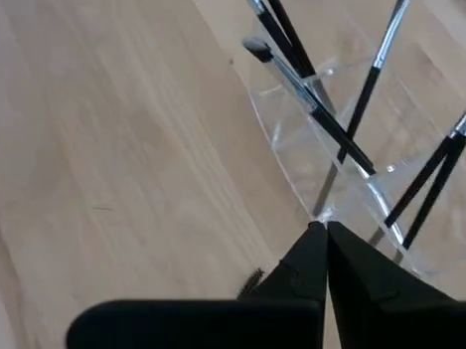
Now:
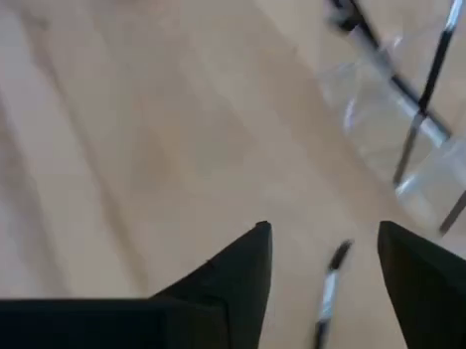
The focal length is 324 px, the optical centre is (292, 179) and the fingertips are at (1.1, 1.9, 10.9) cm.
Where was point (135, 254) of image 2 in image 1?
[14, 273]
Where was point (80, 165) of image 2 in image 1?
out of view
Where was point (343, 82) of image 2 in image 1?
[270, 105]
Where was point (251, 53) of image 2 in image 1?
[183, 59]
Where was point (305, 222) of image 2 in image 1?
[218, 244]
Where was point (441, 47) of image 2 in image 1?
[369, 82]
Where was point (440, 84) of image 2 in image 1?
[366, 119]
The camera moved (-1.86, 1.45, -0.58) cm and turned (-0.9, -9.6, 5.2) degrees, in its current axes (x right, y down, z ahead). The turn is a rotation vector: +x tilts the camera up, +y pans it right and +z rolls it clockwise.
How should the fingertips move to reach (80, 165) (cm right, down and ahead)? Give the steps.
In image 1: out of view, so can't triangulate
Estimated depth ≈ 24.4 cm
Right of the camera ≈ -16.2 cm
Down from the camera ≈ -1.1 cm
Offset = (right, down, depth) − fingertips = (-16.2, -1.1, 24.4) − (1.1, 1.9, 10.9) = (-17.3, -3.0, 13.5) cm
Would the fingertips close on that exact spot? no
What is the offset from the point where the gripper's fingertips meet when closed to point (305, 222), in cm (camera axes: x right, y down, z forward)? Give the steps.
In image 1: (218, 244)
Lens distortion: small
Corrected for the turn = (218, 244) rotated by (0.9, 9.6, -5.2) degrees = (279, 241)
Shift in x = 279 − 305 = -26 px
Pixels from centre = 279 − 292 = -13 px
Depth = (focal length × move right − pixels from centre × move ahead) / shift = (324 × (-1.86) − (-13) × (-0.58)) / (-26) = (-602.64 − 7.54) / (-26) = -610.18 / (-26) = 23.5 cm
Right of the camera = (x − centre x) × depth / focal length = (305 − 292) × 23.5 / 324 = 0.9 cm
Down from the camera = (y − centre y) × depth / focal length = (222 − 179) × 23.5 / 324 = 3.1 cm
Offset = (right, down, depth) − fingertips = (0.9, 3.1, 23.5) − (1.1, 1.9, 10.9) = (-0.2, 1.2, 12.6) cm
Would the fingertips close on that exact spot? no
